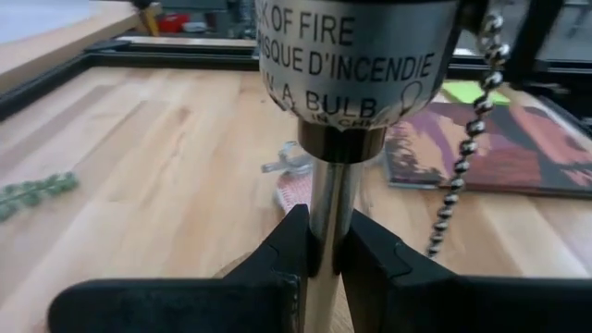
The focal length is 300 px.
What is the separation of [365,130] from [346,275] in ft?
0.148

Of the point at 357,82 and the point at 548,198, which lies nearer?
the point at 357,82

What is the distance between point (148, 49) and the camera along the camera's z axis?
0.523 m

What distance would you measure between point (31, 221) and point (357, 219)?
27.5cm

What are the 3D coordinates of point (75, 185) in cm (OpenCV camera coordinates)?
(-20.3, 1.6, 26.9)

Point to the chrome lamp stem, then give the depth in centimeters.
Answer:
(328, 198), 7.7 centimeters

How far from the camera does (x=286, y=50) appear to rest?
0.201 feet

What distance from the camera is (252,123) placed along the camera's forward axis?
37.5 cm

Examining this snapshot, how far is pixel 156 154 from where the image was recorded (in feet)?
1.033

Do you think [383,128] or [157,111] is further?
[157,111]

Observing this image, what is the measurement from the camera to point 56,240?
22.4 centimetres

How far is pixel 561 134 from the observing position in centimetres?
34.2

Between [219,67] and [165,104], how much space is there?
13.8 cm

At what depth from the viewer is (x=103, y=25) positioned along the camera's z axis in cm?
58.4

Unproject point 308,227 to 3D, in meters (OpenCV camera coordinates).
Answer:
(0.003, 0.017, 0.086)

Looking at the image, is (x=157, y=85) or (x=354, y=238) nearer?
(x=354, y=238)

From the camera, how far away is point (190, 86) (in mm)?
451
